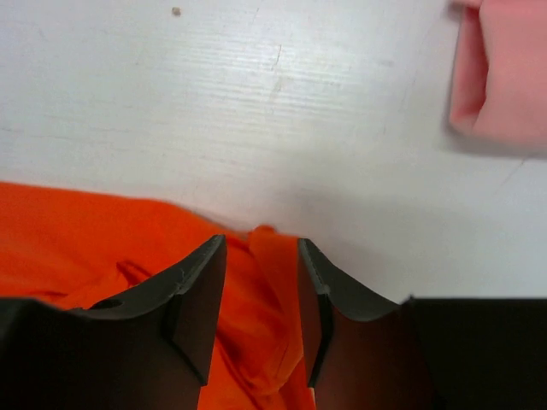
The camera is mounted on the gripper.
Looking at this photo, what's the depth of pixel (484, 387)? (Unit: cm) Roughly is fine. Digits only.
3
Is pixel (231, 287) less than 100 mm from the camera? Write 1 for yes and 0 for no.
0
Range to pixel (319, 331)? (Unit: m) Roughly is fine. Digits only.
0.08
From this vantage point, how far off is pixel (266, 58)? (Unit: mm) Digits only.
225
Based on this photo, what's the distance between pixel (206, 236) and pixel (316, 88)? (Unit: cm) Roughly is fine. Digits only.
13
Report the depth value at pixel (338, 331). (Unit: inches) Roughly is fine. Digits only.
2
